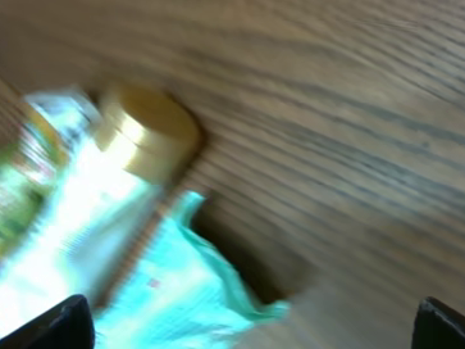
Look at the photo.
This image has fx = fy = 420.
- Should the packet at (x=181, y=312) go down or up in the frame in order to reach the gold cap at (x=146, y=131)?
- Up
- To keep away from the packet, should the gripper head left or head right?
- Right
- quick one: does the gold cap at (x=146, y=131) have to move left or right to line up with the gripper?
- Right
